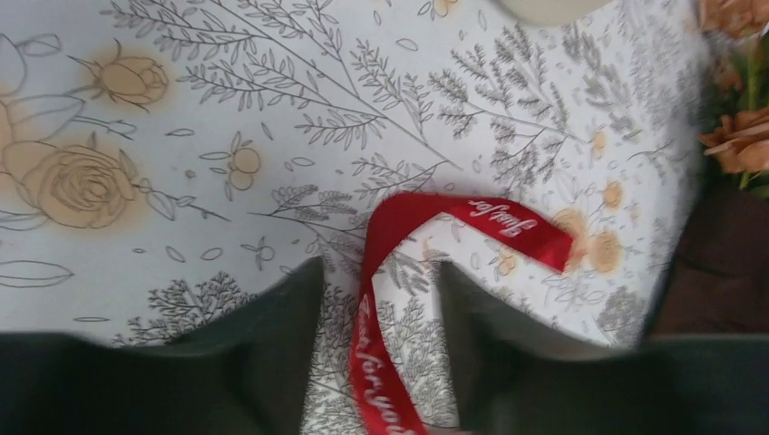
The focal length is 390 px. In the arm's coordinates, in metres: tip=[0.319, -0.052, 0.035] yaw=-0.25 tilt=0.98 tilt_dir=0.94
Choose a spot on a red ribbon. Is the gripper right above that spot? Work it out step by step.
Red ribbon: at (501, 217)
Where the gripper would land: (356, 265)
Error right in the picture ≈ 0.081 m
Error up in the picture ≈ 0.021 m
Picture right, in the arm's axes = (cos(yaw), sin(yaw)) = (cos(-0.25), sin(-0.25)) = (0.969, -0.247)
Picture up, in the arm's axes = (-sin(yaw), cos(yaw)) = (0.247, 0.969)
Move = error right · picture right + error up · picture up = 0.081 · (0.969, -0.247) + 0.021 · (0.247, 0.969) = (0.084, 0.000) m
New position = tip + move = (0.319, -0.052) + (0.084, 0.000) = (0.403, -0.052) m
Length of the move = √(0.084² + 0.000²) = 0.084 m
Lined up (within 0.02 m)? 0.084 ≥ 0.02, so no
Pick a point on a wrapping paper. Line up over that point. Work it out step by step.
Wrapping paper: at (219, 122)
Where the gripper would land: (356, 265)
Error right in the picture ≈ -0.054 m
Error up in the picture ≈ 0.055 m
Picture right, in the arm's axes = (cos(yaw), sin(yaw)) = (cos(-0.25), sin(-0.25)) = (0.969, -0.247)
Picture up, in the arm's axes = (-sin(yaw), cos(yaw)) = (0.247, 0.969)
Move = error right · picture right + error up · picture up = -0.054 · (0.969, -0.247) + 0.055 · (0.247, 0.969) = (-0.039, 0.067) m
New position = tip + move = (0.319, -0.052) + (-0.039, 0.067) = (0.280, 0.015) m
Length of the move = √((-0.039)² + 0.067²) = 0.078 m
Lined up before the move (within 0.02 m)? 0.078 ≥ 0.02, so no
